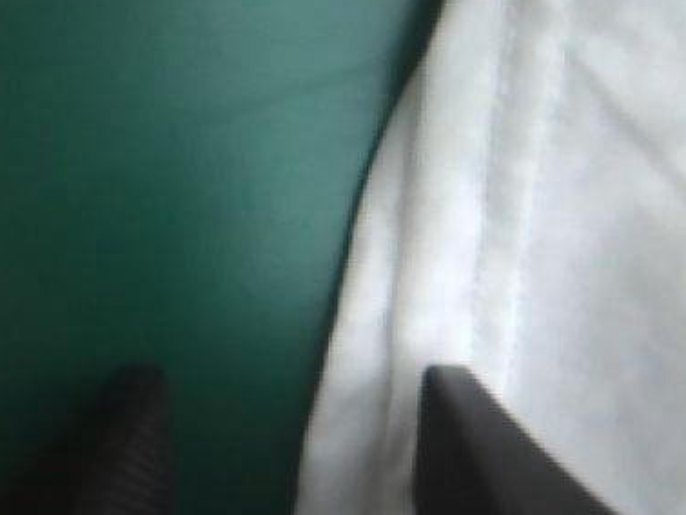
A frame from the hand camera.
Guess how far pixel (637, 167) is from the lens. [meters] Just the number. 0.138
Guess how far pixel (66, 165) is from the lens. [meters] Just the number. 0.115
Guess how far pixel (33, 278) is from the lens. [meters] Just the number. 0.113
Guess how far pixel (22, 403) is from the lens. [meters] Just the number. 0.114
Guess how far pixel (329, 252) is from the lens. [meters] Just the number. 0.127
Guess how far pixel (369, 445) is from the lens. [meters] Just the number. 0.126
